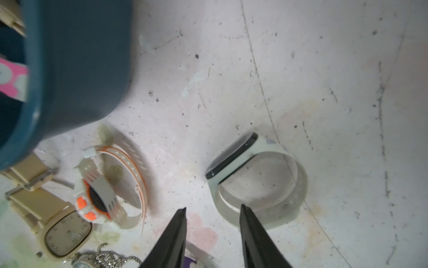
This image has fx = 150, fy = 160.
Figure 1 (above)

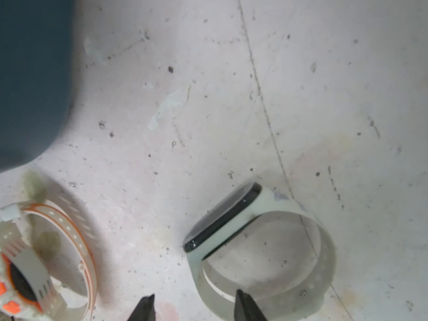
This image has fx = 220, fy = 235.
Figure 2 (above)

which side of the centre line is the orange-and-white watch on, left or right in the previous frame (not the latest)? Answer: left
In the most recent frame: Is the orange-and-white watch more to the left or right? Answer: left
